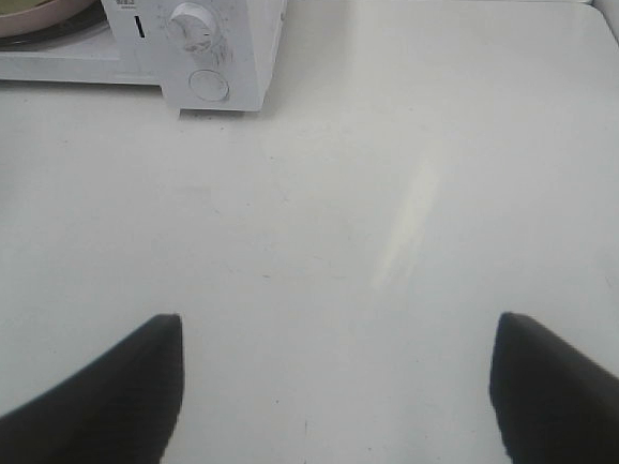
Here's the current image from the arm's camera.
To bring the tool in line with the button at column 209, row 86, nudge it left.
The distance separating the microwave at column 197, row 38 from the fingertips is 0.382m.
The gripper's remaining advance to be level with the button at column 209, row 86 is 0.405m.
